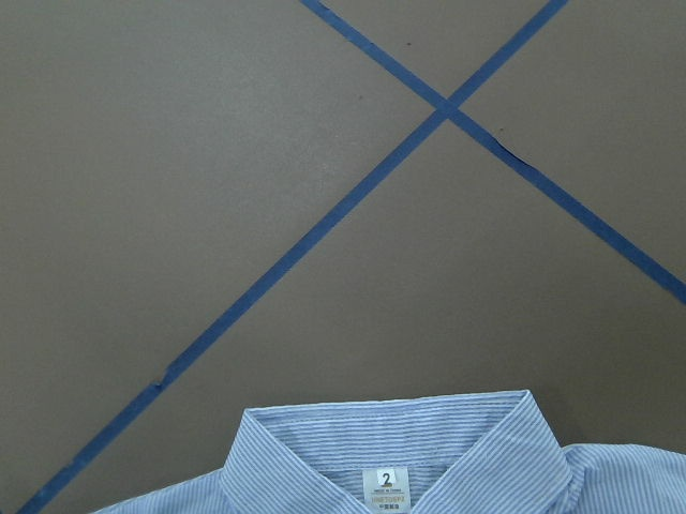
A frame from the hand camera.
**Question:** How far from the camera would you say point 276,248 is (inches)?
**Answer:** Looks like 12.9 inches.

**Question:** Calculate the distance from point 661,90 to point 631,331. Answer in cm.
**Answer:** Just about 16.3 centimetres.

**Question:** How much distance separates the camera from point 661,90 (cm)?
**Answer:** Maybe 32.4 centimetres.

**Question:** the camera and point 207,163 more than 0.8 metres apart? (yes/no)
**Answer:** No

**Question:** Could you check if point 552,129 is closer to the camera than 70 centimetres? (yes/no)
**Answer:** Yes

